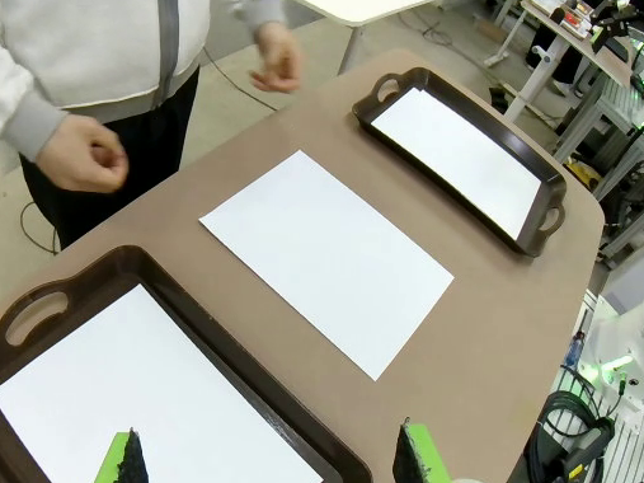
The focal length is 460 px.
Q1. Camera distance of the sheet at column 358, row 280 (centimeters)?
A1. 58.0 cm, roughly.

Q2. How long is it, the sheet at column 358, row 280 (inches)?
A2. I'd say 11.5 in.

